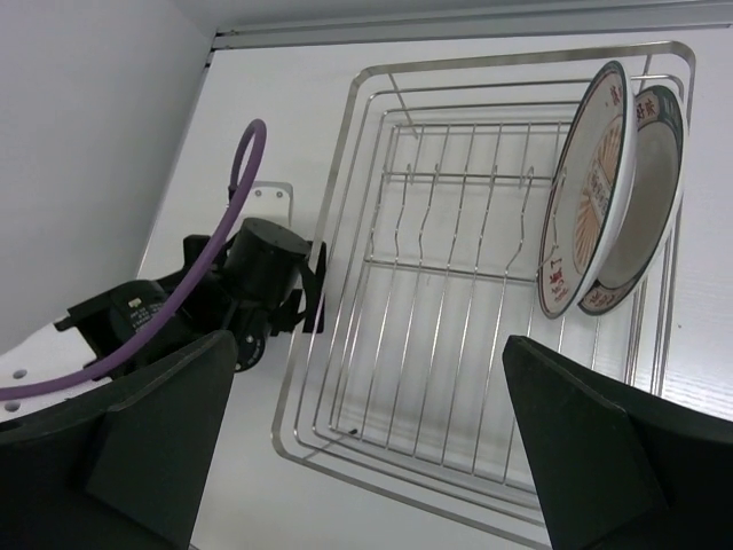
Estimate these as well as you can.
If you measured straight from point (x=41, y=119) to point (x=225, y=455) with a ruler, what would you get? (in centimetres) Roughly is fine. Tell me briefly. Estimated: 55 centimetres.
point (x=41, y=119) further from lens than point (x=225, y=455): Yes.
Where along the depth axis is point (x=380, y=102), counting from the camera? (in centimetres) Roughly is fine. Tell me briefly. 60 centimetres or so.
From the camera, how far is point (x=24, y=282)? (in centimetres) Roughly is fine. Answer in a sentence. It's roughly 67 centimetres from the lens.
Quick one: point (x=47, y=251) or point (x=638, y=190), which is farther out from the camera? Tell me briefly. point (x=47, y=251)
